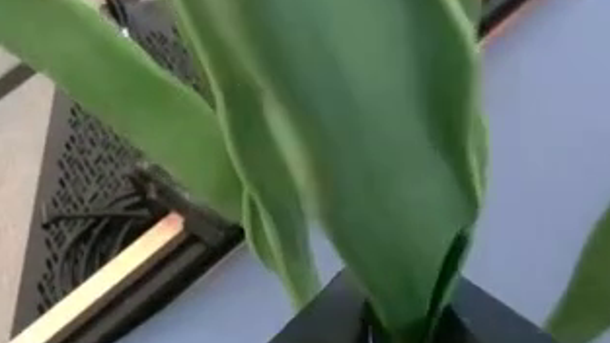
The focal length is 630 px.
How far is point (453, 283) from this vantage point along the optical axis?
9.2 cm

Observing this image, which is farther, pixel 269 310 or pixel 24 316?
pixel 24 316

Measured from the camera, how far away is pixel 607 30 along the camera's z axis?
1.314 ft

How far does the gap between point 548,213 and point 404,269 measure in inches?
10.87

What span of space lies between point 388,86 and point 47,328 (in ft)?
0.993

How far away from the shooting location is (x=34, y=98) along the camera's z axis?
1657 mm

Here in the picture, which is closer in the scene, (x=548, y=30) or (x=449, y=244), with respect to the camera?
(x=449, y=244)

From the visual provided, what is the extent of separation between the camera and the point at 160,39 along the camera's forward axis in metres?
0.859

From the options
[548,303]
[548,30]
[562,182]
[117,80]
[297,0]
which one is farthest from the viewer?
[548,30]

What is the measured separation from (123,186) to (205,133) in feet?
2.138

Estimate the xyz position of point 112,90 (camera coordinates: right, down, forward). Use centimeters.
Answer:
(-3.3, -1.4, 11.2)

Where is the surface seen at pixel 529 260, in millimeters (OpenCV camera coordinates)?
(117, 46, 323)

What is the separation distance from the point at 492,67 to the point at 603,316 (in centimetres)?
32.2

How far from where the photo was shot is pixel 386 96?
75mm

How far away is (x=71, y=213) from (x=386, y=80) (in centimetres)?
68.2

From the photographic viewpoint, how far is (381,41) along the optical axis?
0.072m

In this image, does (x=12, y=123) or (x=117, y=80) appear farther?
(x=12, y=123)

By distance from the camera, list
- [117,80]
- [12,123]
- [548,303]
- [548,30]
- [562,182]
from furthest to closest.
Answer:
[12,123], [548,30], [562,182], [548,303], [117,80]

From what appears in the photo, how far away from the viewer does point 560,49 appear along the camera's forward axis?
0.398 m

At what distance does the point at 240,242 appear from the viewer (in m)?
0.348

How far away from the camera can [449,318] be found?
8.7 cm

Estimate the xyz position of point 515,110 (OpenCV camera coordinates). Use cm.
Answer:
(12.8, -3.7, 37.7)

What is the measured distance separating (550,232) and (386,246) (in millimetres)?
273
